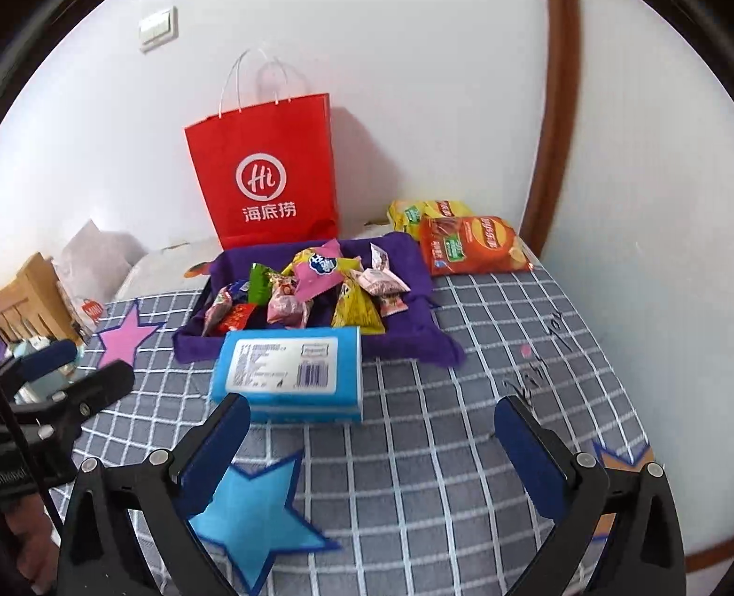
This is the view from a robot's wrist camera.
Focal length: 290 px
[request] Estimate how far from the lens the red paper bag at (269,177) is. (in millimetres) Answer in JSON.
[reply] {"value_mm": 412}
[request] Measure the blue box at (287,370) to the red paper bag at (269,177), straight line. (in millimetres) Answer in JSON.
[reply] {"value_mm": 307}
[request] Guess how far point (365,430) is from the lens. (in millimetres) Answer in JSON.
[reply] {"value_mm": 276}
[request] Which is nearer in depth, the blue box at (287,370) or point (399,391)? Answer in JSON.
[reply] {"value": "blue box at (287,370)"}
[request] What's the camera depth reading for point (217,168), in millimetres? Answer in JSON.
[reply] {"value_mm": 387}
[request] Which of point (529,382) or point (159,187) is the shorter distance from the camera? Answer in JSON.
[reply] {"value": "point (529,382)"}
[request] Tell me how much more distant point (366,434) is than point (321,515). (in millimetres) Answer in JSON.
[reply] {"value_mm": 65}
